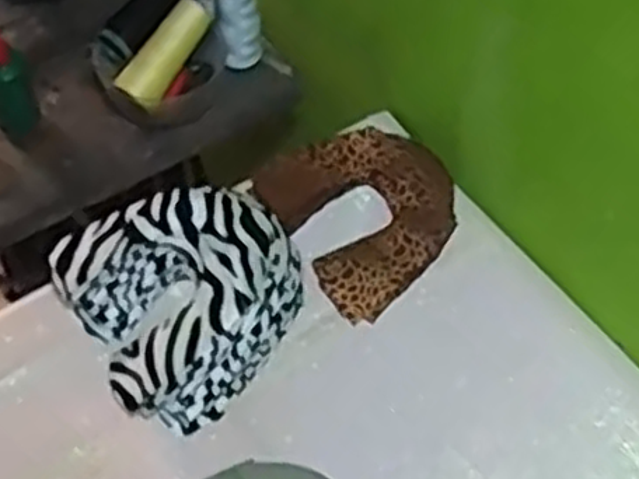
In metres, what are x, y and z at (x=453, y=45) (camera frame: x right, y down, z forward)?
(0.109, -0.159, 0.745)

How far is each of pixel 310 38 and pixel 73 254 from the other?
344 millimetres

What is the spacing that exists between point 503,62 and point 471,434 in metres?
0.289

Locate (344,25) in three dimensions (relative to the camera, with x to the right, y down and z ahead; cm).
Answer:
(2.3, -20.0, 85.2)

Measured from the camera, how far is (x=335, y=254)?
30.39 inches

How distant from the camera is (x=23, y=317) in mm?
731

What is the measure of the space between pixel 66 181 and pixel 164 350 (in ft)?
0.710

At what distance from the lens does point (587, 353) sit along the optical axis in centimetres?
75.2

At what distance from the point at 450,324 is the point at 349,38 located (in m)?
0.286

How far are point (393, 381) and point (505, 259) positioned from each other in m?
0.154

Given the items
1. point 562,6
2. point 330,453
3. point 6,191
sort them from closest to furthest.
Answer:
point 562,6, point 330,453, point 6,191

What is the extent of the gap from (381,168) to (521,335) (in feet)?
0.616

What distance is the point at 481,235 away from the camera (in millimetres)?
804

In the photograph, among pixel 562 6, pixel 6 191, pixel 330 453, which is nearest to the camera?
pixel 562 6

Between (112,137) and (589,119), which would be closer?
(589,119)

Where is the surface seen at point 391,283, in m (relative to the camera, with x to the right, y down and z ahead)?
(0.060, 0.037, 0.760)

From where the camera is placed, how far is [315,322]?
746 mm

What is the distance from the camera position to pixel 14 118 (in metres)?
0.828

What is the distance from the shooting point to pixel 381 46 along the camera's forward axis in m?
0.820

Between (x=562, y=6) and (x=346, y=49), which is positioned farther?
(x=346, y=49)

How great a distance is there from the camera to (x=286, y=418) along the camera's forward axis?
0.711 m

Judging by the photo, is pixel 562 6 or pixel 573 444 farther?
pixel 573 444

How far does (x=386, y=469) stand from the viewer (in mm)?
690
